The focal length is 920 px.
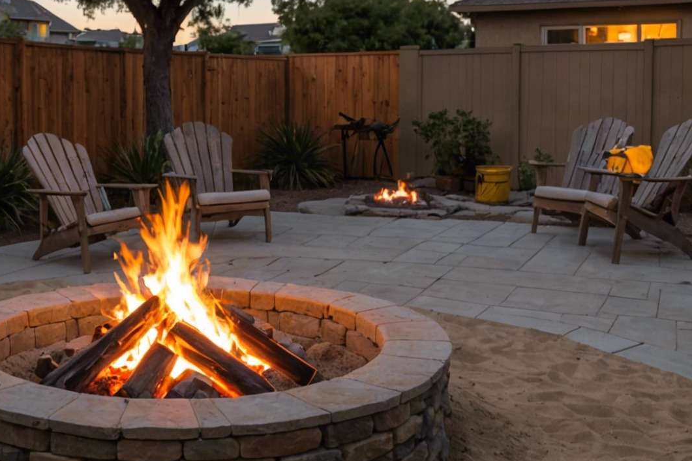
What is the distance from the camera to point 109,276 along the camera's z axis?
19.1 feet

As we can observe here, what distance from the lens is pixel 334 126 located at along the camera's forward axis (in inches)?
466

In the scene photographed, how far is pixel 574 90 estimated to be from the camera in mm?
10407

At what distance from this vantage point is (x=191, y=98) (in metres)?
10.5

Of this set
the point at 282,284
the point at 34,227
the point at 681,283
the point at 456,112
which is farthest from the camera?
the point at 456,112

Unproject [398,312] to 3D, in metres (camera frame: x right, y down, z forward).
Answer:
(0.20, 0.32, 3.60)

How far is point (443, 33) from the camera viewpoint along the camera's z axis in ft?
82.6

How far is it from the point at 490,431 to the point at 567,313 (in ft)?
6.28

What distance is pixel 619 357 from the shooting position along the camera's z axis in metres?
4.22

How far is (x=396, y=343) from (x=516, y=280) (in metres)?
2.89

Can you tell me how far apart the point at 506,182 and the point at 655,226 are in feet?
9.99

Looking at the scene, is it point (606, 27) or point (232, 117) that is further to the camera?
point (606, 27)

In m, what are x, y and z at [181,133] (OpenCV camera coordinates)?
(-1.32, -0.78, 7.34)

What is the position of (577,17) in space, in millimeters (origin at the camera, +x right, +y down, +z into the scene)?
(3661, -3384, 15203)

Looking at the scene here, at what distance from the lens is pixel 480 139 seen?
34.2 ft

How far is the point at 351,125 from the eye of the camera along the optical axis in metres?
11.3

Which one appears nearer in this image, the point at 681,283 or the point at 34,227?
the point at 681,283

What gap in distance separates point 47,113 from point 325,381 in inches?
256

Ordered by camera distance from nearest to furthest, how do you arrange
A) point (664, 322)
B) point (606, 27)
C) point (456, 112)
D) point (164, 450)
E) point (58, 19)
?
point (164, 450) < point (664, 322) < point (456, 112) < point (606, 27) < point (58, 19)

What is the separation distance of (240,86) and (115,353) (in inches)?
338

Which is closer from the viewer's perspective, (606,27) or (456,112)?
(456,112)

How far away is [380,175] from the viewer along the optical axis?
38.7 feet

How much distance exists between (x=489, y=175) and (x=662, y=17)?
22.4ft
